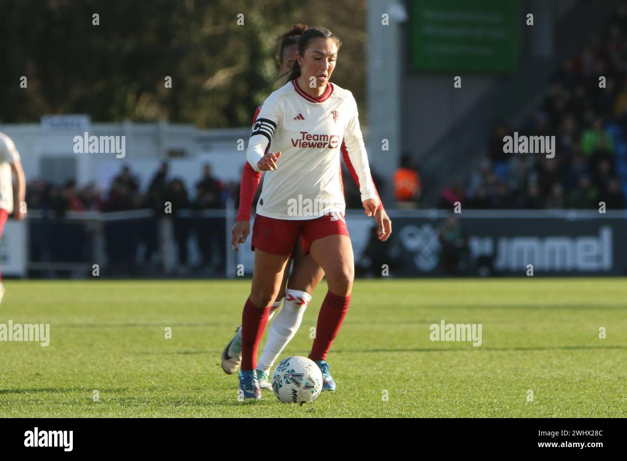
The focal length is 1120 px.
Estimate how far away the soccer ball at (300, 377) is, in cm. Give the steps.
Edge pixels: (271, 379), (322, 379)
True span: about 30.2 cm
Span in pixels = 322 - 271 = 51 px
Distance = focal length * true span / span in pixels = 1120 * 30.2 / 51 = 663.2 cm
